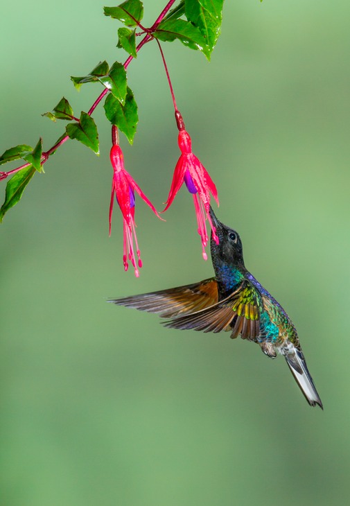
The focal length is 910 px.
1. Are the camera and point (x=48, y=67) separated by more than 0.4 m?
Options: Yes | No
Yes
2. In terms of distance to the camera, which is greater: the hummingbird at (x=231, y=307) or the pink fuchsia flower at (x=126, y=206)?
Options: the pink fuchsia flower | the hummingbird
the hummingbird
